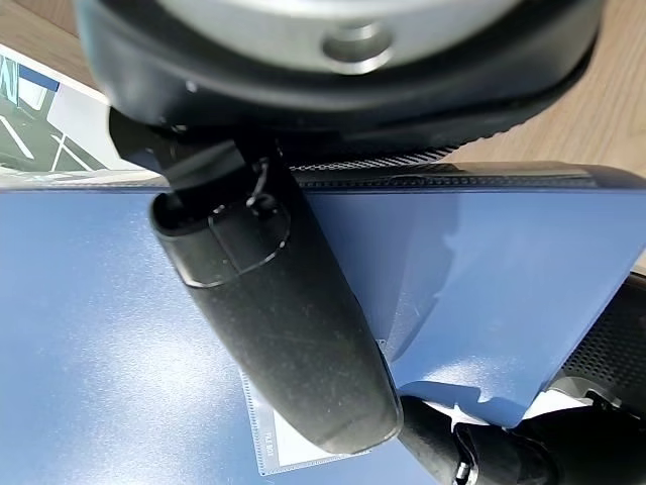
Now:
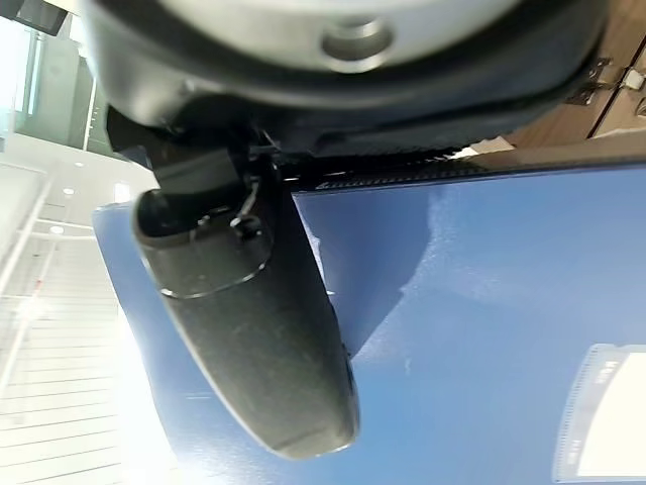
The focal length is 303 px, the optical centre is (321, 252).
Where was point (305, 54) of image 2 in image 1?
moved
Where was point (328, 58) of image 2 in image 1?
moved
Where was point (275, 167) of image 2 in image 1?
on the gripper
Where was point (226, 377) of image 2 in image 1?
moved
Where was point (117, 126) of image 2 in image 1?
on the gripper
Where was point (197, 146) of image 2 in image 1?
on the gripper
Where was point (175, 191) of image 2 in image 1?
on the gripper
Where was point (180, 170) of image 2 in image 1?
on the gripper
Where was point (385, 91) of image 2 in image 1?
on the gripper
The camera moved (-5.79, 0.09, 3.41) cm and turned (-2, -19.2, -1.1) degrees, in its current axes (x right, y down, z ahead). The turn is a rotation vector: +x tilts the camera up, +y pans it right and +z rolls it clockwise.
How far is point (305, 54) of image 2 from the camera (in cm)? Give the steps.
Same point in image 1: it moved, so can't triangulate
Depth ≈ 4.8 cm
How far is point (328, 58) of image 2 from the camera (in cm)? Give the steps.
Same point in image 1: it moved, so can't triangulate
Depth ≈ 4.9 cm
